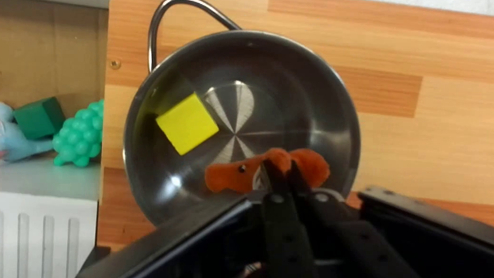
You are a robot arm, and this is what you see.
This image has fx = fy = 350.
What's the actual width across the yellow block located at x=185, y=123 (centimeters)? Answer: 3.0cm
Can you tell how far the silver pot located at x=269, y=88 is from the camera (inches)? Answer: 8.9in
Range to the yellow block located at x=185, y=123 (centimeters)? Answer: 22.2cm
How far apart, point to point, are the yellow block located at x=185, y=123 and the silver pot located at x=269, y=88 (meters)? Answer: 0.059m
